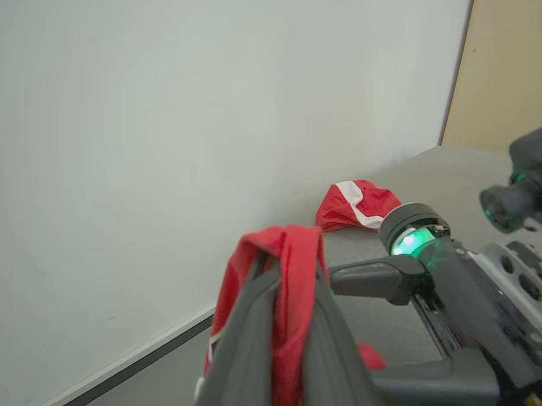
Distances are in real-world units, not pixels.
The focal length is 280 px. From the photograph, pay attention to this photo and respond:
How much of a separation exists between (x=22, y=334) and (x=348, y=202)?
69.0 centimetres

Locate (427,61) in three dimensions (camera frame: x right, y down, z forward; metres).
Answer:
(0.697, -0.630, 1.212)

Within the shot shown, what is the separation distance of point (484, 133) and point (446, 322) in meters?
1.732

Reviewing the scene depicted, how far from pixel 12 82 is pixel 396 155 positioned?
1.322 metres

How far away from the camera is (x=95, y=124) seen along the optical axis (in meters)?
0.484

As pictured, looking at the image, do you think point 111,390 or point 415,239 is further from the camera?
point 111,390

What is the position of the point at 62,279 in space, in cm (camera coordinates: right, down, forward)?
(-39.7, 14.6, 51.7)

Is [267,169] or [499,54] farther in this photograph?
[499,54]

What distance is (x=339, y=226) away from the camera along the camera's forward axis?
0.594 meters

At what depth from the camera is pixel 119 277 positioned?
1.938 ft

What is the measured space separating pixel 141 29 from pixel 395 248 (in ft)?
1.801

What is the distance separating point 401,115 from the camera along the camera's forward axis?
1.201m

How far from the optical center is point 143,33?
0.492m

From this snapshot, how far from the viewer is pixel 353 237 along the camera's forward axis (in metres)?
0.589

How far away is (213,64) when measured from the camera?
59.3 centimetres

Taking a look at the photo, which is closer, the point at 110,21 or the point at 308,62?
the point at 110,21

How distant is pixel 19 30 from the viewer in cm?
38.6

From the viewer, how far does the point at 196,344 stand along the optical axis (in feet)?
2.488

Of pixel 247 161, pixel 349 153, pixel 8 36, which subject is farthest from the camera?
pixel 349 153

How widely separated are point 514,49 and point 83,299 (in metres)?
1.907

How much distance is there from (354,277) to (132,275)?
602 millimetres

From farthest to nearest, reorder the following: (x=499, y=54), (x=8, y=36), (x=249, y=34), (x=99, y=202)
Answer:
1. (x=499, y=54)
2. (x=249, y=34)
3. (x=99, y=202)
4. (x=8, y=36)

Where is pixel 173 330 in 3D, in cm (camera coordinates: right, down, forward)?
(-26.2, 34.2, 72.4)
